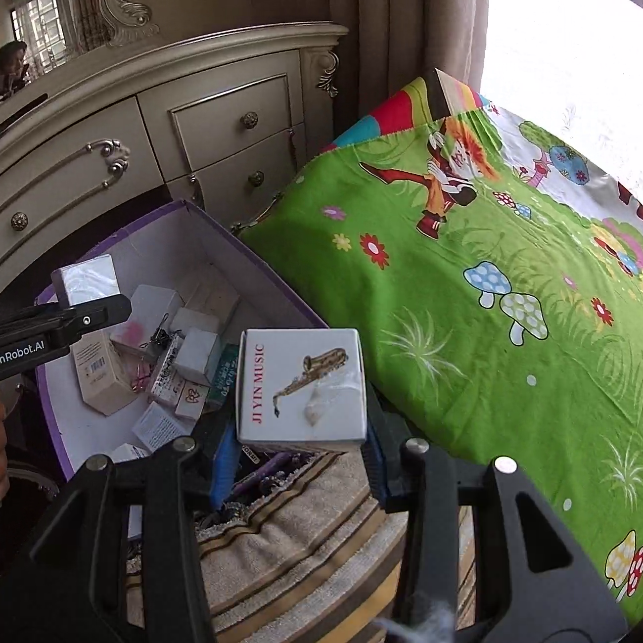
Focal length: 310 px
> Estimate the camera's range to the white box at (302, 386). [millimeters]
94 millimeters
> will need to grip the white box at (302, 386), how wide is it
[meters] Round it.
0.04 meters
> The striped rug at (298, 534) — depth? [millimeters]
131 millimeters
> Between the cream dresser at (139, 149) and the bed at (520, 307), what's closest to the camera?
the bed
